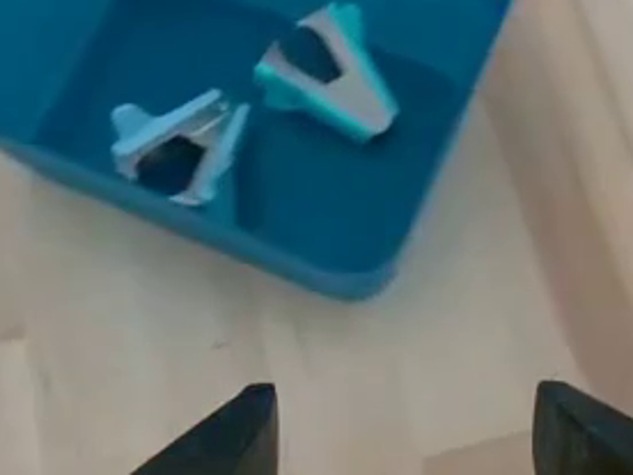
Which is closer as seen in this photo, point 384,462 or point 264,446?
point 264,446

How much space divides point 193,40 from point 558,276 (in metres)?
0.18

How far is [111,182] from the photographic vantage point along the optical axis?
24.8 centimetres

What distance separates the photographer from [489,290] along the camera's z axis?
0.28m

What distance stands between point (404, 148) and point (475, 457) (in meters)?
0.12

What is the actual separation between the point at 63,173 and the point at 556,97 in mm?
197

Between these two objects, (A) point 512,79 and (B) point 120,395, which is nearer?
(B) point 120,395

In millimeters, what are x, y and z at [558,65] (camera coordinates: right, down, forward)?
(101, -71, 310)

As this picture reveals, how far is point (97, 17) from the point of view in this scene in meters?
0.34

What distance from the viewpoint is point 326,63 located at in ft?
1.00

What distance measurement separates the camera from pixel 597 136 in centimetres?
29.7

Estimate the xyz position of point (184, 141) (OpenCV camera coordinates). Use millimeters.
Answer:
(-52, -38, 300)

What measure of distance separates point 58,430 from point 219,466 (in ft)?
0.76

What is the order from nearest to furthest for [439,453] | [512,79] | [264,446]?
[264,446] → [439,453] → [512,79]

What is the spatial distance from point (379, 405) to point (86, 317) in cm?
12.1

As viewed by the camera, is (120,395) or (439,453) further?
(120,395)

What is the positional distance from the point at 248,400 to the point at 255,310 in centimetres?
19.3

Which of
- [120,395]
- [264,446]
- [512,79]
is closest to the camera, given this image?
[264,446]

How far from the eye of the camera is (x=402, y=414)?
0.27 m

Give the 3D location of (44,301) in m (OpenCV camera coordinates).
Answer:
(-0.109, 0.026, 0.300)

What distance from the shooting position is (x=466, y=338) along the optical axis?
0.28 m

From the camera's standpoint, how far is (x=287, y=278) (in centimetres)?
28.8

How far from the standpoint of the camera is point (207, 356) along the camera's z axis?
0.934 ft
